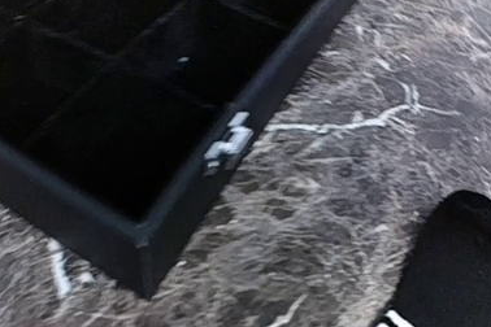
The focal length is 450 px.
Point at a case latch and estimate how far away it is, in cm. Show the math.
Position in the image: (224, 152)
Edges: (208, 174), (245, 127)
Apparent span = sqrt((245 - 208)^2 + (174 - 127)^2) = 60 px
Real span ≈ 2.7 cm
Depth = focal length * real span / apparent span = 450 * 2.7 / 60 = 20.2 cm
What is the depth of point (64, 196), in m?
0.165
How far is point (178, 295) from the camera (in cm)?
23.4
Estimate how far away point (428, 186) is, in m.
0.300
